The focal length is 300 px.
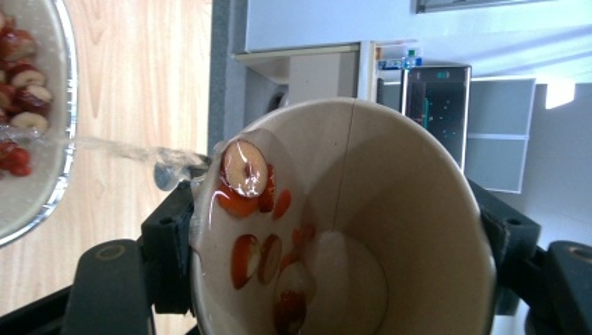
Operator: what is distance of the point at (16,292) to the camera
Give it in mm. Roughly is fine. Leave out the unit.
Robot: 250
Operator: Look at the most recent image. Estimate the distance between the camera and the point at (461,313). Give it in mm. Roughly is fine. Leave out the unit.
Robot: 71
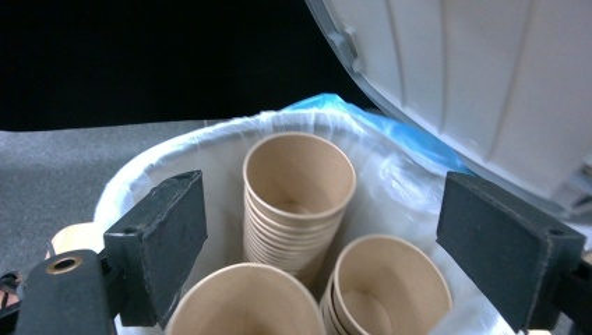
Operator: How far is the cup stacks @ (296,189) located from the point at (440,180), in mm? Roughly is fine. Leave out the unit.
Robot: 107
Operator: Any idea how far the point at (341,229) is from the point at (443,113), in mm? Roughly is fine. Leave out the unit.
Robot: 136
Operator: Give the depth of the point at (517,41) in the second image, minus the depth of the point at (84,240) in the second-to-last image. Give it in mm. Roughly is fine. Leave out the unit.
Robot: -196
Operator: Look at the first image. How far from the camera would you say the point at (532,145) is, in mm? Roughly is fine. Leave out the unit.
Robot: 2000
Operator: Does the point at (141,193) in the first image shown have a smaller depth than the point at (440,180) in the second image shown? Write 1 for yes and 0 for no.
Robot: 0
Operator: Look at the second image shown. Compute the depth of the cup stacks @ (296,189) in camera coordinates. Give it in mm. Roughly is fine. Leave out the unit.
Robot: 249
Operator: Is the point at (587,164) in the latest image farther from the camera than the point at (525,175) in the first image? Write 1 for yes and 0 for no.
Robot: 0
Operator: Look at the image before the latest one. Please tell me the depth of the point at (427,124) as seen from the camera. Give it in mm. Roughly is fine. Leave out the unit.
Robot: 1705
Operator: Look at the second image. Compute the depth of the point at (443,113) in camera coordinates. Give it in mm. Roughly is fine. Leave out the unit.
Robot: 180
